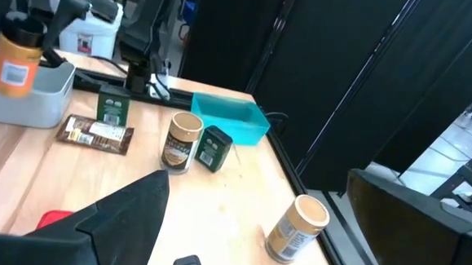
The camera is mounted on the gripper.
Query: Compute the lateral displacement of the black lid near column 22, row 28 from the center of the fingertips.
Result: Roughly 10.5 inches left.
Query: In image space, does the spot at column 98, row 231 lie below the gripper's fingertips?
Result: Yes.
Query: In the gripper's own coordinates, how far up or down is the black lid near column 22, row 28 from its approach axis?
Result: Go 2.5 inches up.
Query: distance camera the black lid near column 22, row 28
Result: 12.6 inches, roughly.
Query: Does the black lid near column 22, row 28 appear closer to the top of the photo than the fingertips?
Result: Yes.
